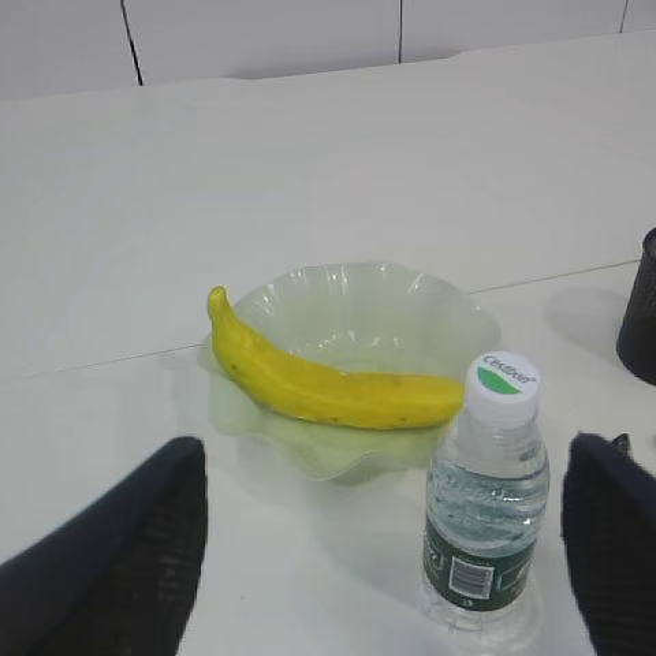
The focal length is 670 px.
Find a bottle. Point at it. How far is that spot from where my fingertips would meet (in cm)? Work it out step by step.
Where the fingertips would meet: at (386, 482), depth ≈ 12.0 cm
Bottle: at (488, 470), depth ≈ 30.4 cm
Forward = object depth − fingertip depth = 30.4 − 12.0 = 18.4 cm
Right of the fingertips ≈ 5.0 cm
Down from the fingertips ≈ 4.3 cm
Straight-line distance = √(forward² + right² + down²) = √(18.4² + 5.0² + 4.3²) = 19.5 cm
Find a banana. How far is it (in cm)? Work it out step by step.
Location: (299, 388)
Opposite edges: (212, 334), (435, 424)
Size in the image = √((435 − 212)² + (424 − 334)²) = 240 px
Actual size ≈ 16.8 cm
Distance from the camera = focal length × actual size ÷ size in the image = 670 × 16.8 ÷ 240 = 46.9 cm
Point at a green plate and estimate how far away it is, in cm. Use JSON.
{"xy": [366, 315], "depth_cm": 55.9}
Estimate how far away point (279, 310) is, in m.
0.538
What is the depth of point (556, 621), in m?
0.384
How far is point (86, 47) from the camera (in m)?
0.946
